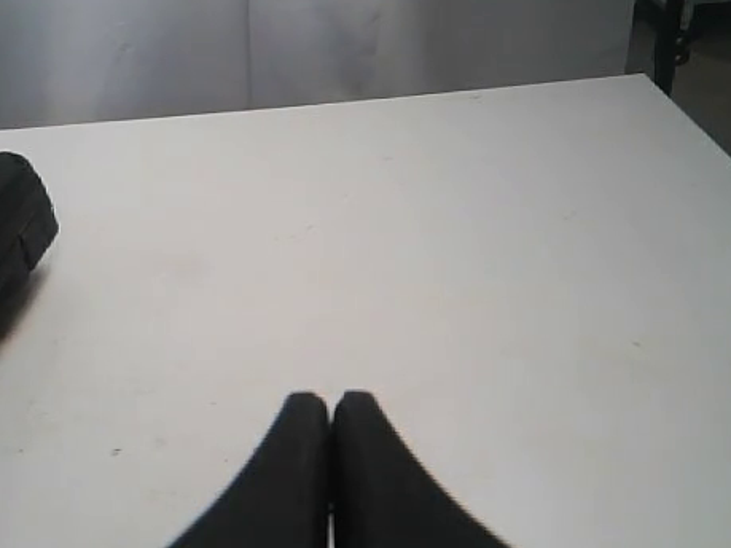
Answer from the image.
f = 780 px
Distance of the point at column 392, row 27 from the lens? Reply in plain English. It's roughly 76.7cm from the lens.
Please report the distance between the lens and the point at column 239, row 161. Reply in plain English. That's 57.6cm.
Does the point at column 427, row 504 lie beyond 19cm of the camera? no
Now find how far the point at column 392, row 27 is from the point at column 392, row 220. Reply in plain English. Looks like 33.2cm.
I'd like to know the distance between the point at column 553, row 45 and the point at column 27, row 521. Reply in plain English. roughly 67.5cm
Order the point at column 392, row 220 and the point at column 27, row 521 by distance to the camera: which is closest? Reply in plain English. That would be the point at column 27, row 521.
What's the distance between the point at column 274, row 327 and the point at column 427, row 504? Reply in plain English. Somewhere around 34.1cm.
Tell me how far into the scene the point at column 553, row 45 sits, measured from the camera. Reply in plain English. 80.9cm from the camera.
